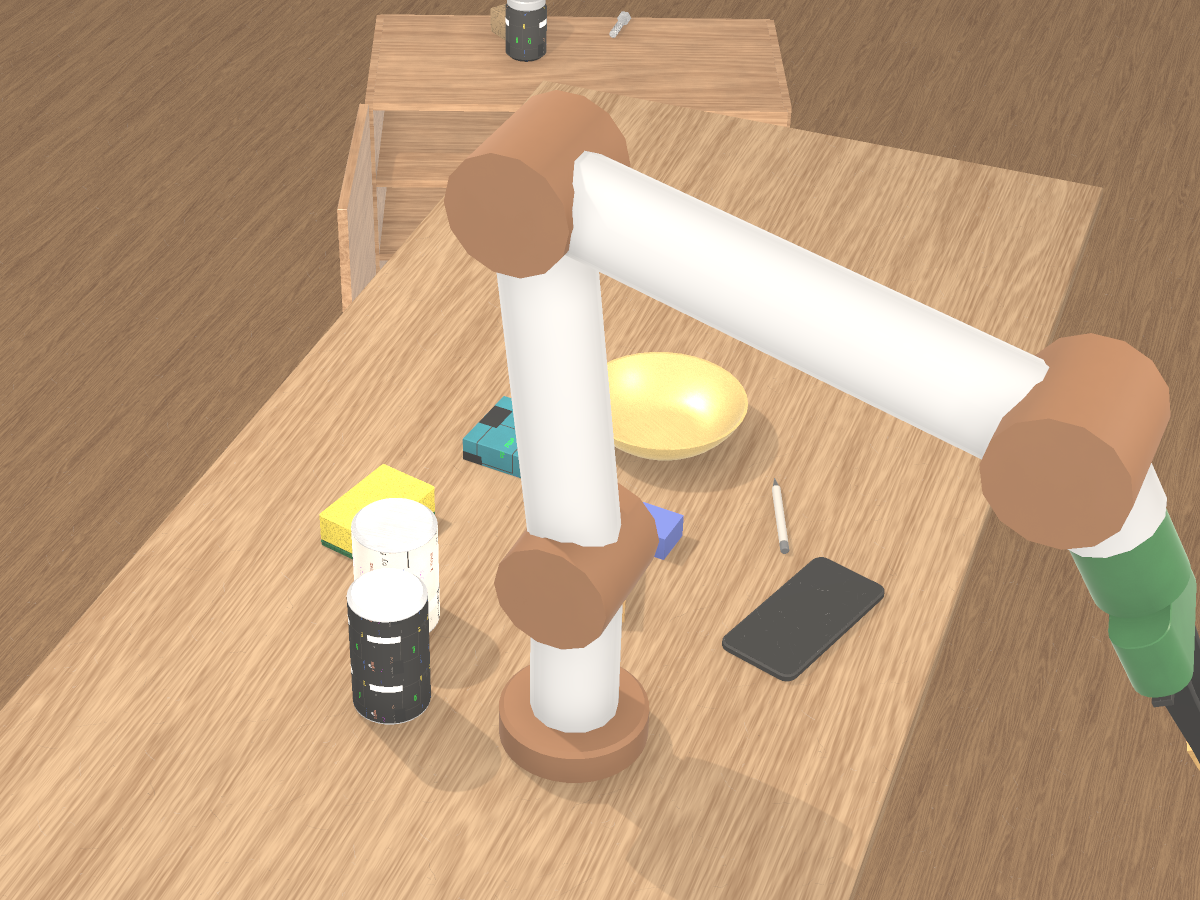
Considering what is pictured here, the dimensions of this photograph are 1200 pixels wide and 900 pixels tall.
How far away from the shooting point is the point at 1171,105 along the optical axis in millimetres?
4733

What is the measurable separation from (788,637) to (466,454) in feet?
1.29

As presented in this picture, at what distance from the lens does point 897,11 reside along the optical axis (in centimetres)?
508.7

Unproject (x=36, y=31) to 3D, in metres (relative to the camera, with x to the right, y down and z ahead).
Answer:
(-1.287, -0.956, 4.887)

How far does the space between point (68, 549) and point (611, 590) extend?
197.0 cm

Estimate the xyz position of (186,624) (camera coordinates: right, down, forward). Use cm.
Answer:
(-36.5, 15.4, 188.7)

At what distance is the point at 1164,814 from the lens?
299.9cm

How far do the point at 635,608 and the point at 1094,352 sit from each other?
0.68 meters

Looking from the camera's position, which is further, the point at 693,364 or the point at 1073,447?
the point at 693,364

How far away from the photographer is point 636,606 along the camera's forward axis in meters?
1.92

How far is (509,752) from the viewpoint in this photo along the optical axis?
1.76 metres

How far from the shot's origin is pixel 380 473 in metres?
2.01

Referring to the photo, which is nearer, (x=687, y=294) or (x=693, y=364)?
(x=687, y=294)

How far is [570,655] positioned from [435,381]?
0.58 meters

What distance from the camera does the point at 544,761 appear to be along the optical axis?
1.73 meters

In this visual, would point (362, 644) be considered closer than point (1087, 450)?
No

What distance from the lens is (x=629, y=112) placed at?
2.68m
